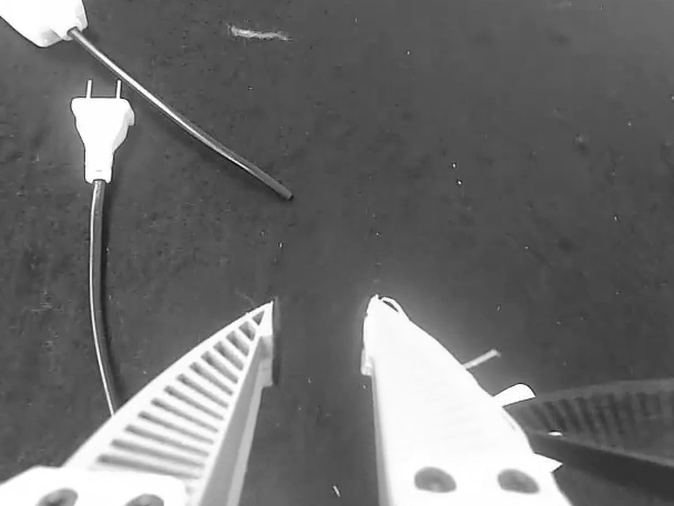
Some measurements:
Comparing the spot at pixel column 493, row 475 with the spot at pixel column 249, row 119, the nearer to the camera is the spot at pixel column 493, row 475.
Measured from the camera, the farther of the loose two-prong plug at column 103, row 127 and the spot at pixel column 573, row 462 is the loose two-prong plug at column 103, row 127.
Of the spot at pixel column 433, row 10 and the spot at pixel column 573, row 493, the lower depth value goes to the spot at pixel column 573, row 493.
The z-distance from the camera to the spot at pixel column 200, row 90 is 9.8 inches.
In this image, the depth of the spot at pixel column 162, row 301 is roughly 7.8 inches.
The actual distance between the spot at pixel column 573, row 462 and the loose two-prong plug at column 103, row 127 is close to 8.5 inches.
